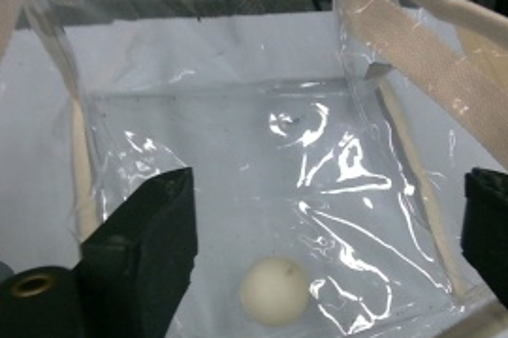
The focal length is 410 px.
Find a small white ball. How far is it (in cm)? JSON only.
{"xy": [275, 290], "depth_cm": 27.1}
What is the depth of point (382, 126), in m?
0.340
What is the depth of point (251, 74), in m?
0.333
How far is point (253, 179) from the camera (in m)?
0.300
